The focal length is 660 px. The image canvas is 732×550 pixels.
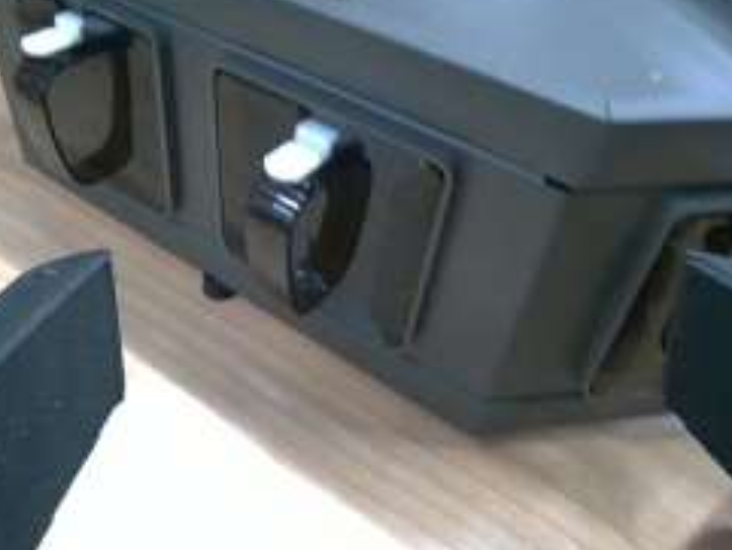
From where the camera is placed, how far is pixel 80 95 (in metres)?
0.204

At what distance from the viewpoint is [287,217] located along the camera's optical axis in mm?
156

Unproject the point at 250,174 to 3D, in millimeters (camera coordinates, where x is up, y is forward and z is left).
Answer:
(31, 203, 36)

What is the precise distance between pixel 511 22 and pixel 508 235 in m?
0.100

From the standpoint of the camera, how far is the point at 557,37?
22.2cm

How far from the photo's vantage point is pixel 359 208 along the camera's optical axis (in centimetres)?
17.9

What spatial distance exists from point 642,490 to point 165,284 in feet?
0.590

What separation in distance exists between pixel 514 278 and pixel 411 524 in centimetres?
8.1

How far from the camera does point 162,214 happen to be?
0.241m

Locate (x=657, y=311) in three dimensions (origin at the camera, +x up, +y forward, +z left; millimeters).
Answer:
(-9, 177, -76)

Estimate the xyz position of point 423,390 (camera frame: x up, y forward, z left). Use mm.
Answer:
(-36, 210, -18)

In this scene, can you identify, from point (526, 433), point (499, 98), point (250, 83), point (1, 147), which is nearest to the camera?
point (499, 98)

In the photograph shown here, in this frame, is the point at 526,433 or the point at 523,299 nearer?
the point at 523,299

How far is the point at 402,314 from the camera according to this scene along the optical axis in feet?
0.648

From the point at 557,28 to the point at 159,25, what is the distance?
133 mm

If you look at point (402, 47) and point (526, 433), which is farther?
point (526, 433)

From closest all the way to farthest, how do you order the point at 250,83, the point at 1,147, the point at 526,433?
1. the point at 250,83
2. the point at 526,433
3. the point at 1,147

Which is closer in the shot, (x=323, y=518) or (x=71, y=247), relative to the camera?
(x=323, y=518)

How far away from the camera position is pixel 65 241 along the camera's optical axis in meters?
0.264

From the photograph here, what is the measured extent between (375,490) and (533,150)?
0.369ft

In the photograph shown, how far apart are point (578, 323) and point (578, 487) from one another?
62 mm

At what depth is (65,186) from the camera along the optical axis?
0.938ft

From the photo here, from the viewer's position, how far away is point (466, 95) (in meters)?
0.149
